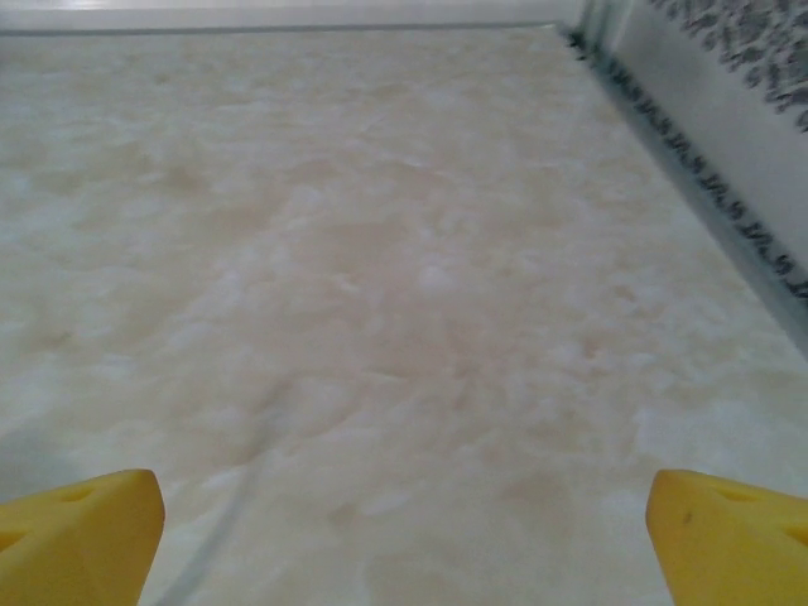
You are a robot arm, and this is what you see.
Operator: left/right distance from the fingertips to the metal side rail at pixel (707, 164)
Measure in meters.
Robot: 0.258 right
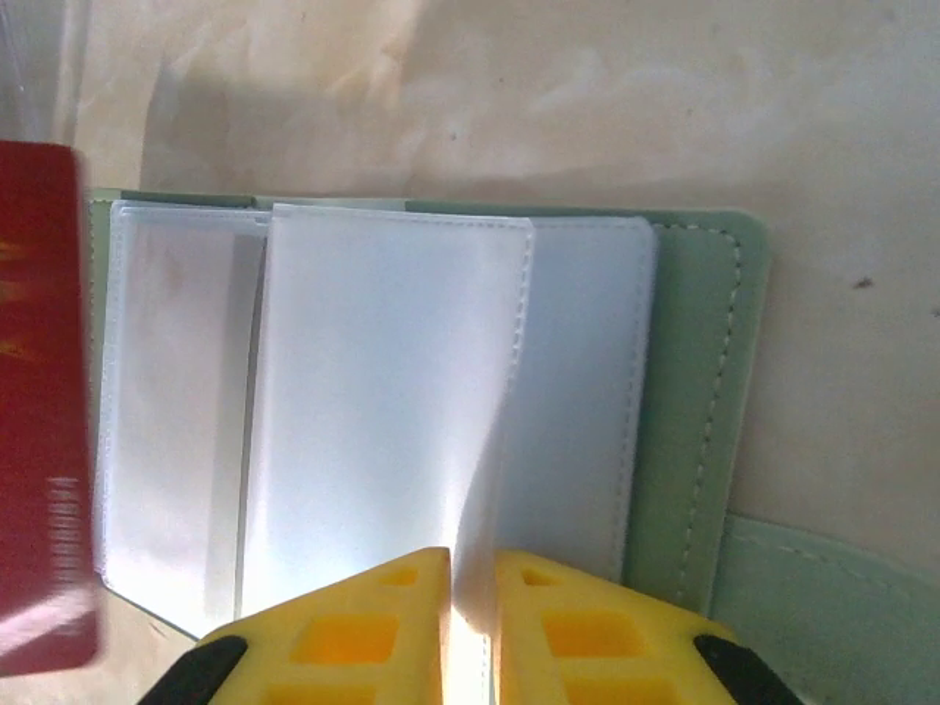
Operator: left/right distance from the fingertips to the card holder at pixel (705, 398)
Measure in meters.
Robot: 0.032 right
